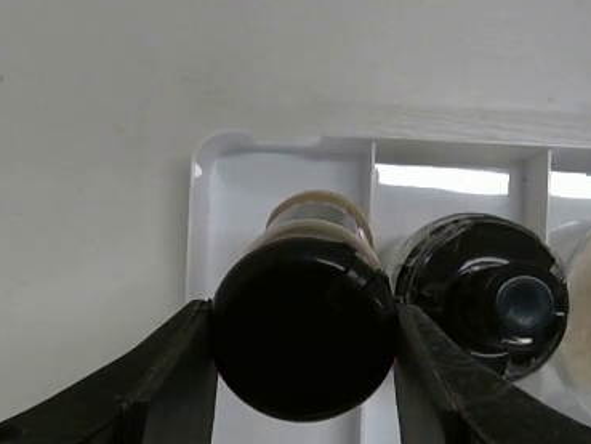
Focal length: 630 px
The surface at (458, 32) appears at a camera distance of 0.317 meters.
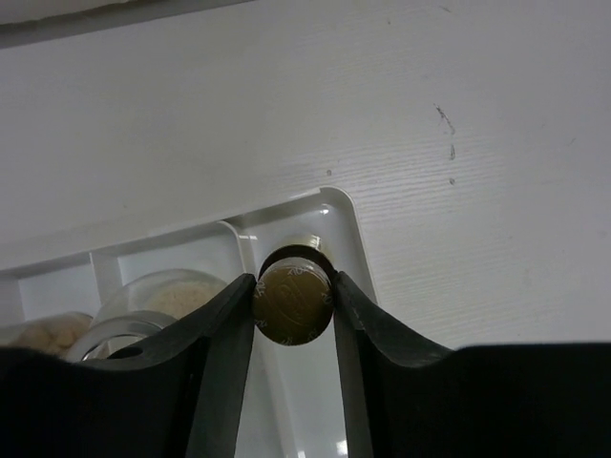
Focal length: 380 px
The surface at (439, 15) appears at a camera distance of 0.293 meters.
